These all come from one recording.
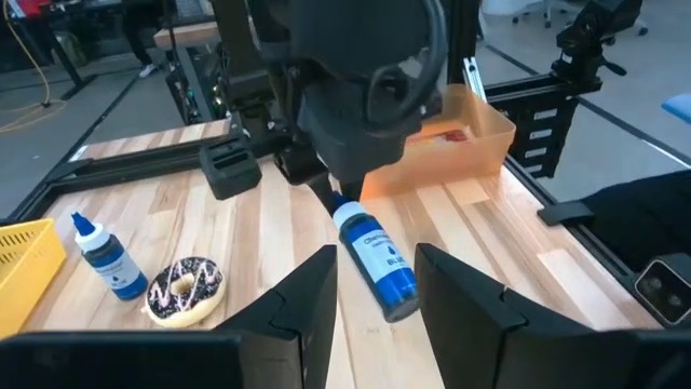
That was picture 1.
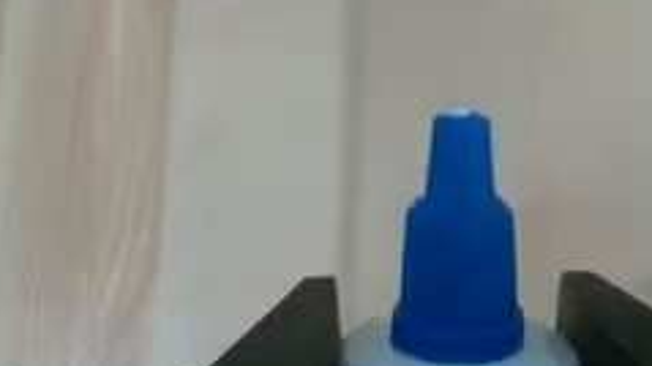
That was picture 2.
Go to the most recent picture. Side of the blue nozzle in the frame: right.
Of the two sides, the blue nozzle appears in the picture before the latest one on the left.
